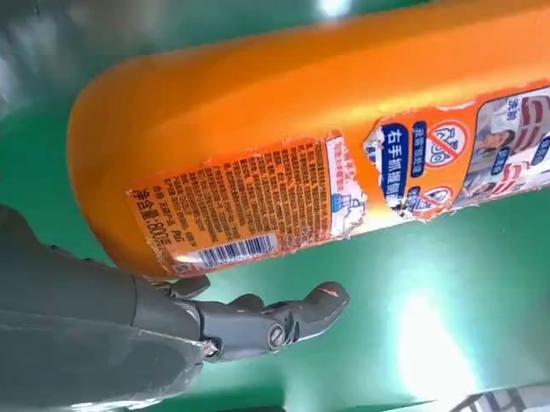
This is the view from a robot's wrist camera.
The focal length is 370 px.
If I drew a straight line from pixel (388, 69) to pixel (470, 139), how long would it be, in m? Approximately 0.033 m
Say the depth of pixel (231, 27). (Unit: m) Approximately 0.141 m
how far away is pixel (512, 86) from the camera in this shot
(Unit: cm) Approximately 10.7 cm
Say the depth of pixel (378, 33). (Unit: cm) Approximately 10.7 cm
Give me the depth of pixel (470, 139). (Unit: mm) Approximately 113 mm
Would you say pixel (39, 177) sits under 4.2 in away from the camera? No
